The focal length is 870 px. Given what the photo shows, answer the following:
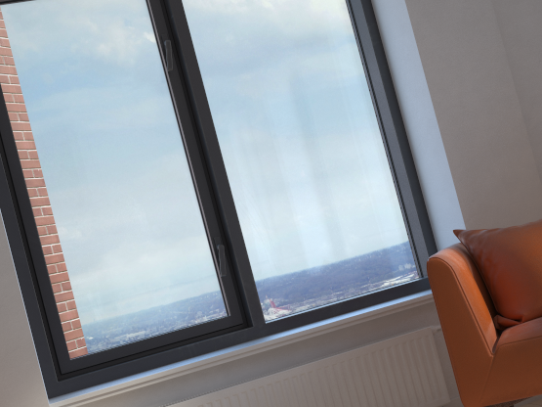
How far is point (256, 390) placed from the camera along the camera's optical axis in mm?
3642

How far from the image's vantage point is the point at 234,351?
3662 mm

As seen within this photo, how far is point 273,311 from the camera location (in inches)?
163

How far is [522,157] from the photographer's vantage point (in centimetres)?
408

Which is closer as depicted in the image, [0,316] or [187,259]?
[0,316]

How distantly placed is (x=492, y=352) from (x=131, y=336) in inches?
68.9

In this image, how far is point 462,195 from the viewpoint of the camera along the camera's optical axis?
3968 millimetres

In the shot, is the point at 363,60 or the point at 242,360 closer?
the point at 242,360

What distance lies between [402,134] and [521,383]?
1.75 metres

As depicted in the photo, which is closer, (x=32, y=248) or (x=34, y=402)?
(x=34, y=402)

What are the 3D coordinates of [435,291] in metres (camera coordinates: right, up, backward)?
(0.56, -0.30, -2.94)

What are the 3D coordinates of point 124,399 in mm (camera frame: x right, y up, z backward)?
(-608, -815, -3605)

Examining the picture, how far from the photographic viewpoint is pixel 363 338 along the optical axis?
391 cm

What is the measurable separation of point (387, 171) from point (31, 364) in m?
1.99

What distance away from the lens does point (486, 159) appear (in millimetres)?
4030

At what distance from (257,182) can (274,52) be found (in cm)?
66

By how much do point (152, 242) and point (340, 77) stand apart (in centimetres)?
126

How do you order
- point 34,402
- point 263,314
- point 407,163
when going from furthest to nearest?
point 407,163 → point 263,314 → point 34,402

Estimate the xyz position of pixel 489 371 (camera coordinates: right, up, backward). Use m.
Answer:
(0.74, -0.57, -2.88)

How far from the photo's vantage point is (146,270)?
158 inches

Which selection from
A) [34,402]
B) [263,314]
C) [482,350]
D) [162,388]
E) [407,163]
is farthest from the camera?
[407,163]

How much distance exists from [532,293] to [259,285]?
1446mm

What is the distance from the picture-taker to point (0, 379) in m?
3.36
